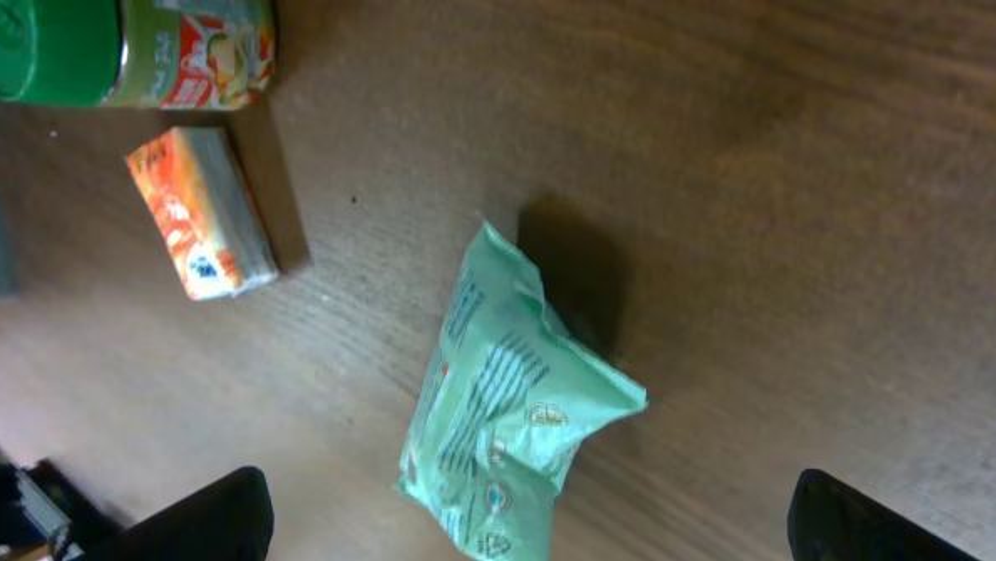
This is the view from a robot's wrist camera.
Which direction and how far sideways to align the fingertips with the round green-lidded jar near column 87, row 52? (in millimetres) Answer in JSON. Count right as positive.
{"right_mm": -140}
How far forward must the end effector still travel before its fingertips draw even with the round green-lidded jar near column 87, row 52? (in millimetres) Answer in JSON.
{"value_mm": 116}
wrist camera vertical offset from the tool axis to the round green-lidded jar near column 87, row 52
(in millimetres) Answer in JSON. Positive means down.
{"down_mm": -72}
